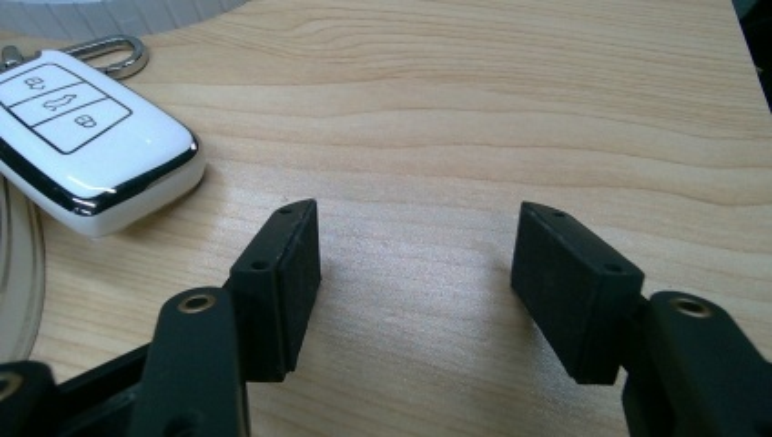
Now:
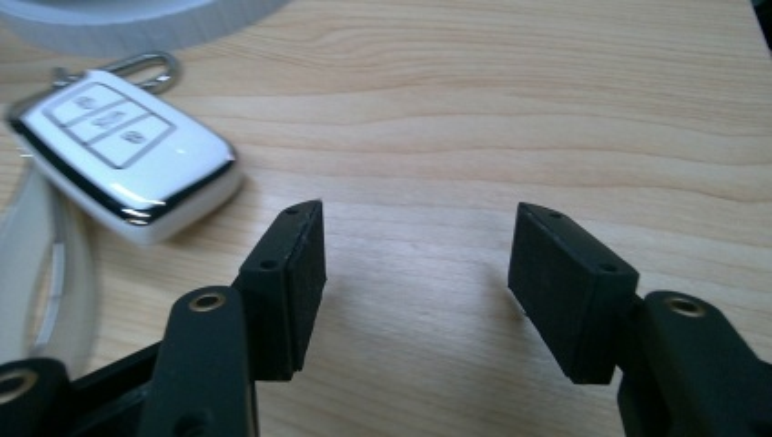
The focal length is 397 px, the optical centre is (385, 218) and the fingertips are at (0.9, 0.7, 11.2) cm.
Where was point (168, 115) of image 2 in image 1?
[126, 100]
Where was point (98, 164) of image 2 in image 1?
[43, 149]
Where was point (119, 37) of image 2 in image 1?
[83, 19]
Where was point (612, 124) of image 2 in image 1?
[593, 124]
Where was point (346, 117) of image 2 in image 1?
[320, 109]
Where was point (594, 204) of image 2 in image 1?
[572, 204]
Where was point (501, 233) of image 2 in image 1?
[476, 232]
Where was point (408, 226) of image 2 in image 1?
[379, 223]
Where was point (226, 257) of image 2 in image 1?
[185, 252]
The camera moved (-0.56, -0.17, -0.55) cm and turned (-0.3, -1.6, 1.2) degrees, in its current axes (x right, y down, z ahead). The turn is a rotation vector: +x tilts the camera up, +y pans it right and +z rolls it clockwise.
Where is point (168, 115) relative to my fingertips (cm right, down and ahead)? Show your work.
Same point in image 1: (126, 100)
Lens distortion: small
With the camera's turn undone = (126, 100) rotated by (0.3, 1.6, -1.2) degrees = (139, 105)
Shift in x = 139 − 168 = -29 px
Pixels from centre = 139 − 385 = -246 px
Depth = (focal length × move right − pixels from centre × move ahead) ÷ shift = (397 × (-0.56) − (-246) × (-0.55)) ÷ (-29) = (-222.32 − 135.3) ÷ (-29) = -357.62 ÷ (-29) = 12.3 cm
Right of the camera = (x − centre x) × depth ÷ focal length = (168 − 385) × 12.3 ÷ 397 = -6.7 cm
Down from the camera = (y − centre y) × depth ÷ focal length = (115 − 218) × 12.3 ÷ 397 = -3.2 cm
From the fingertips = (right, down, depth) − fingertips = (-6.7, -3.2, 12.3) − (0.9, 0.7, 11.2) = (-7.6, -3.9, 1.1) cm
Between the fingers? no
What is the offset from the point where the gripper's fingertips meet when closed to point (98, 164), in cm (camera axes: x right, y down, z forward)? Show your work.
Same point in image 1: (43, 149)
Lens distortion: small
With the camera's turn undone = (43, 149) rotated by (0.3, 1.6, -1.2) degrees = (60, 155)
Shift in x = 60 − 98 = -38 px
Pixels from centre = 60 − 385 = -325 px
Depth = (focal length × move right − pixels from centre × move ahead) ÷ shift = (397 × (-0.56) − (-325) × (-0.55)) ÷ (-38) = (-222.32 − 178.75) ÷ (-38) = -401.07 ÷ (-38) = 10.6 cm
Right of the camera = (x − centre x) × depth ÷ focal length = (98 − 385) × 10.6 ÷ 397 = -7.7 cm
Down from the camera = (y − centre y) × depth ÷ focal length = (164 − 218) × 10.6 ÷ 397 = -1.4 cm
From the fingertips = (right, down, depth) − fingertips = (-7.7, -1.4, 10.6) − (0.9, 0.7, 11.2) = (-8.6, -2.1, -0.6) cm
Between the fingers? no
